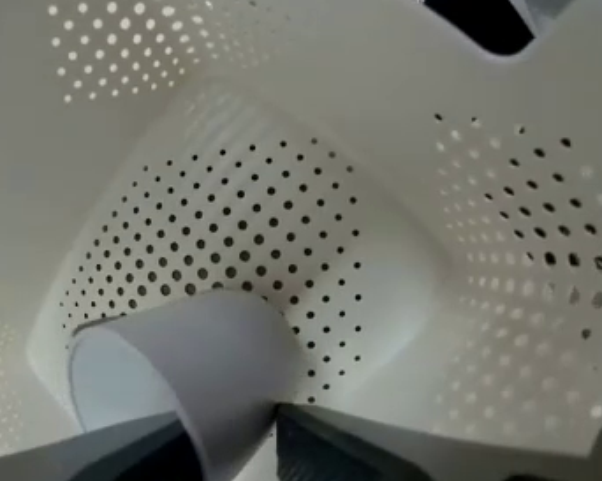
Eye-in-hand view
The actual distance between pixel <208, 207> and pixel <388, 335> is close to 7 inches.
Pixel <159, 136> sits 8 inches from the camera.
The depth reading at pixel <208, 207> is 8 inches.
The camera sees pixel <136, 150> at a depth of 8 inches.
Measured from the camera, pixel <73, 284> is 7 inches away.
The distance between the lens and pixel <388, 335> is 7 inches.
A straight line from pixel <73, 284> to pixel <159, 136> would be 6 inches long.
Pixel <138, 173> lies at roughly 8 inches from the camera.
